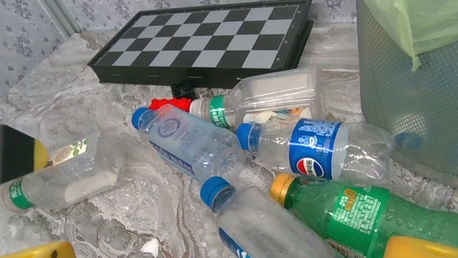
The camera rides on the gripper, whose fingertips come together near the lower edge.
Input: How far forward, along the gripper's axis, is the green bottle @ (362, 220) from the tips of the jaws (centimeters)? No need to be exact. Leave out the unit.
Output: 11
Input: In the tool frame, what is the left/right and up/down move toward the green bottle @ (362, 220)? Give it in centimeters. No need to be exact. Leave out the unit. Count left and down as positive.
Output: -10, 8
